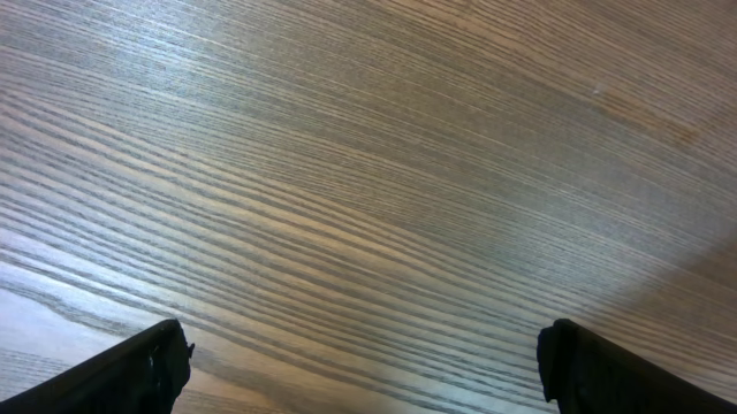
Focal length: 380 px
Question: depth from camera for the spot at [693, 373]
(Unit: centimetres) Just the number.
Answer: 30.0

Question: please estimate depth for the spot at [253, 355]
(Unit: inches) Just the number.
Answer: 9.8

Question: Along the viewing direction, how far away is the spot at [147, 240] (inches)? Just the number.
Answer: 8.9

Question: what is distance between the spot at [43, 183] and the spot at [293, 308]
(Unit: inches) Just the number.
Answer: 6.4

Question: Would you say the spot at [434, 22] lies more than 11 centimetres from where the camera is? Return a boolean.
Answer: True

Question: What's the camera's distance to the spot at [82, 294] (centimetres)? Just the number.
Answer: 22.6

